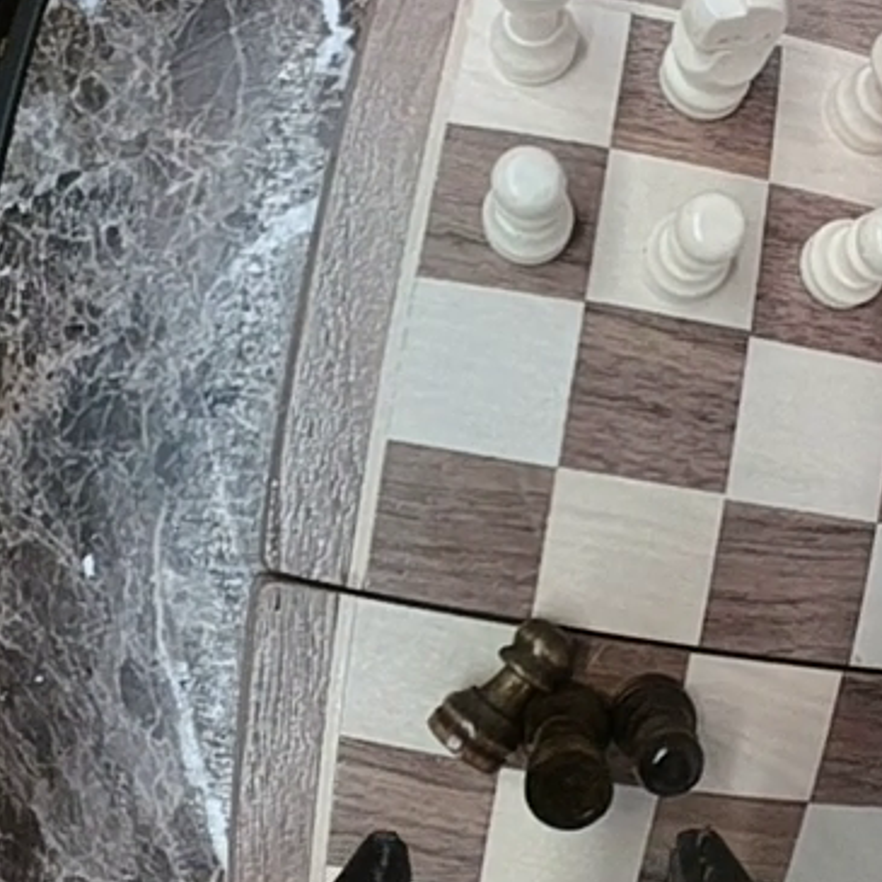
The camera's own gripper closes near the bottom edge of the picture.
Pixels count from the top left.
Question: Which way is the dark pawn at (x=653, y=718) from the gripper, left or right? Tell me briefly.
Answer: Going by the photo, right.

Question: Robot self-check: advance 2 centimetres in gripper direction; still short of the dark pawn at (x=653, y=718)?
Answer: yes

